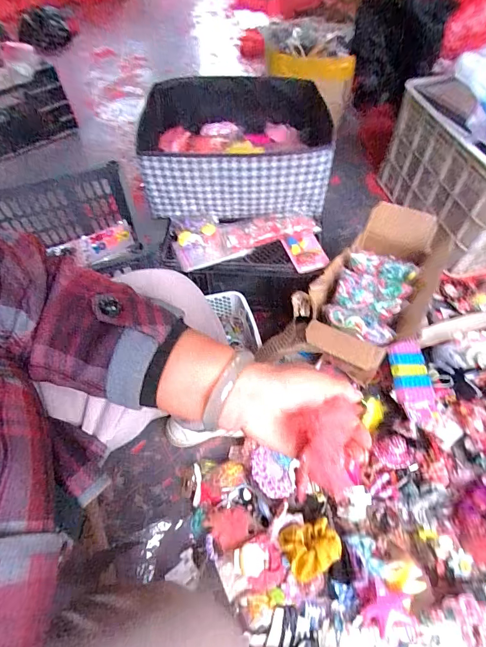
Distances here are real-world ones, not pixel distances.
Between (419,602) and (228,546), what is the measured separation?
32.3 centimetres

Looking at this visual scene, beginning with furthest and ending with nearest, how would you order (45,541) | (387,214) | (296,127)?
(296,127)
(387,214)
(45,541)

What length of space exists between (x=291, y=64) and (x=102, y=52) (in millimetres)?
1602

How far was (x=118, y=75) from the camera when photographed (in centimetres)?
196.7

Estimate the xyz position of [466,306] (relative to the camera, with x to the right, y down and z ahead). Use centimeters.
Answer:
(58.1, -4.4, 91.3)

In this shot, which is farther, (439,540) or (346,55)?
(346,55)

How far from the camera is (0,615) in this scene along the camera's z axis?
7.08 inches

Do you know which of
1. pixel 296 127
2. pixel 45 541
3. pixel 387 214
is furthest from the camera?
pixel 296 127

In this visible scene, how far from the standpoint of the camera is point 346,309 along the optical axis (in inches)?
27.15

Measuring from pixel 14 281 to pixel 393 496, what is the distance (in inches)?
28.78

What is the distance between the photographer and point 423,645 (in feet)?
1.759

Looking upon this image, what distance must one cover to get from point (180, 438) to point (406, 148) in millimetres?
1017

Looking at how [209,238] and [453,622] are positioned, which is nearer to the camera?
[453,622]

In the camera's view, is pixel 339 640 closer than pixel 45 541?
No

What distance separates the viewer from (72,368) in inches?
11.44

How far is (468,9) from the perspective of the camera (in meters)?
1.100

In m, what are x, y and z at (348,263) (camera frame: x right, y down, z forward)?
(0.232, -0.131, 0.768)

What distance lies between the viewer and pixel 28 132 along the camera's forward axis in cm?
140.3

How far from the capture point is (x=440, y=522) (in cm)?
63.9

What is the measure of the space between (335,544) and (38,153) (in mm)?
1675

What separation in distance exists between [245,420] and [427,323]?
762mm

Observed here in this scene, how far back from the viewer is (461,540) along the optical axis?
0.636 metres

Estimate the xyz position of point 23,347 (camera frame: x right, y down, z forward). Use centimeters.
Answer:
(-17.7, 1.9, 28.3)
